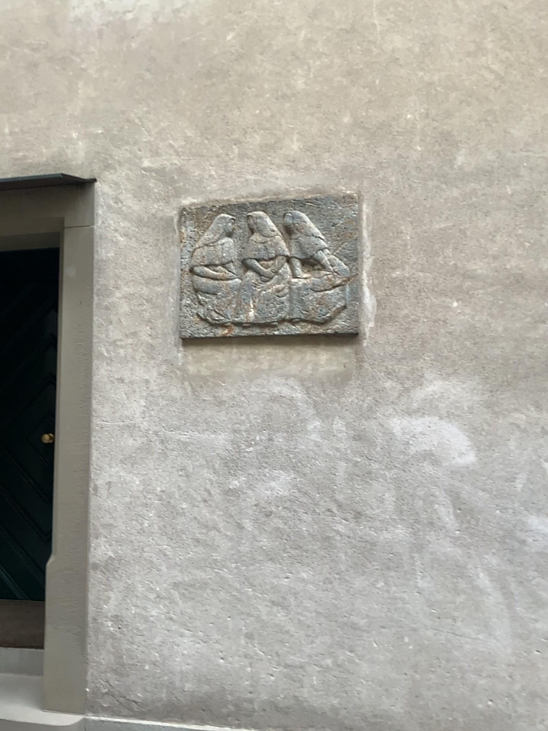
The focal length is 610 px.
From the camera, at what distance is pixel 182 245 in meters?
2.64

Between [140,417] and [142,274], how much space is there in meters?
0.63

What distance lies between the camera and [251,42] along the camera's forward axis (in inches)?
106

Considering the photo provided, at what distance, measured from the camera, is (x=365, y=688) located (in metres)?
2.36

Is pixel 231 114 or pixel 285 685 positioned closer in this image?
pixel 285 685

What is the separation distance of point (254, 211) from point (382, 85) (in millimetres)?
755

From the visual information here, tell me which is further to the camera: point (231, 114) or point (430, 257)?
point (231, 114)

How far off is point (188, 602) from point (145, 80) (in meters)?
2.33

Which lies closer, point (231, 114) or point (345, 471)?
point (345, 471)

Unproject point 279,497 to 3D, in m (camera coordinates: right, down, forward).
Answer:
(0.03, 0.57, 2.50)

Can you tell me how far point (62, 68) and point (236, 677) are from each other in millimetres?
2847

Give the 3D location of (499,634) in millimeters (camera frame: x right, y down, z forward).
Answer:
(854, 1041, 2285)

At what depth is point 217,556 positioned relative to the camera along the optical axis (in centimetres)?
253

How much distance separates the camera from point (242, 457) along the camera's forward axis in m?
2.55

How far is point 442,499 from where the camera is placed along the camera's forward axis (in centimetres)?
237

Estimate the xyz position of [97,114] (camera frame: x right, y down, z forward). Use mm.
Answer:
(-822, -1137, 2834)

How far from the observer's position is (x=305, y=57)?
8.68ft

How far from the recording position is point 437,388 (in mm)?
2410

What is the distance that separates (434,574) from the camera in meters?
2.35

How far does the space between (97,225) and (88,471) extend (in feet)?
3.63

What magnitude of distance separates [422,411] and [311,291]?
0.66 meters
